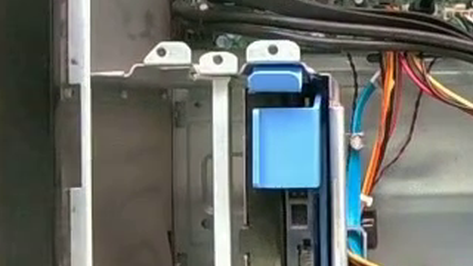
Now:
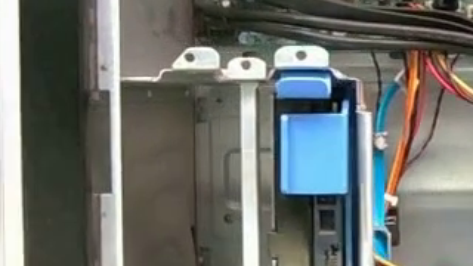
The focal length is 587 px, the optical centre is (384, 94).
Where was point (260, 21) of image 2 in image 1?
[237, 22]
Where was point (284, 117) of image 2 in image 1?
[256, 111]
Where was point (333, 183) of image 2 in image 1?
[304, 177]
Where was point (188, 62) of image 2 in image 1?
[159, 57]
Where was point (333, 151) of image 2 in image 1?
[304, 145]
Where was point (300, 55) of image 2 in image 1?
[272, 49]
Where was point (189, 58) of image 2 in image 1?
[161, 53]
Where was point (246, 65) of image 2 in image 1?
[218, 60]
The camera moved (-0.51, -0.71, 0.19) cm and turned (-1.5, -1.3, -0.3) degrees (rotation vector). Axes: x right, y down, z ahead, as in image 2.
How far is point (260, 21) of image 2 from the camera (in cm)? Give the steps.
Same point in image 1: (237, 22)
Lens distortion: small
With the camera's turn undone = (237, 22) rotated by (1.5, 1.3, 0.3) degrees = (251, 6)
Parallax in y = 6 - 21 = -15 px
Pixels from centre = 6 - 94 = -88 px
Depth = (focal length × move down - pixels from centre × move ahead) / parallax = (587 × (-0.71) - (-88) × 0.19) / (-15) = (-416.77 - (-16.72)) / (-15) = -400.05 / (-15) = 26.7 cm
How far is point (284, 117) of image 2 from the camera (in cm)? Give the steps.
Same point in image 1: (256, 111)
Lens distortion: small
With the camera's turn undone = (256, 111) rotated by (1.5, 1.3, 0.3) degrees = (270, 95)
Parallax in y = 95 - 117 = -22 px
Pixels from centre = 95 - 94 = 1 px
Depth = (focal length × move down - pixels from centre × move ahead) / parallax = (587 × (-0.71) - 1 × 0.19) / (-22) = (-416.77 - 0.19) / (-22) = -416.96 / (-22) = 19.0 cm
